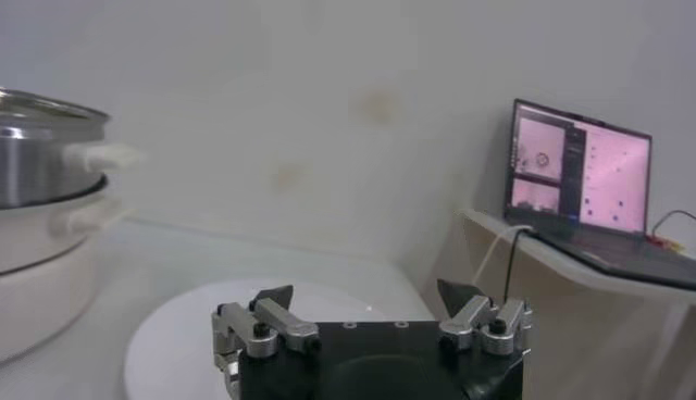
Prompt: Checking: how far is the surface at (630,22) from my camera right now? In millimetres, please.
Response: 808

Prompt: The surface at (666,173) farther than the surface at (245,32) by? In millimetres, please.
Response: 243

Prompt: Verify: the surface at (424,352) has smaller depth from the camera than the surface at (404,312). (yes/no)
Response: Yes.

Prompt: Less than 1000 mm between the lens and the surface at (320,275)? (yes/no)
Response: Yes.

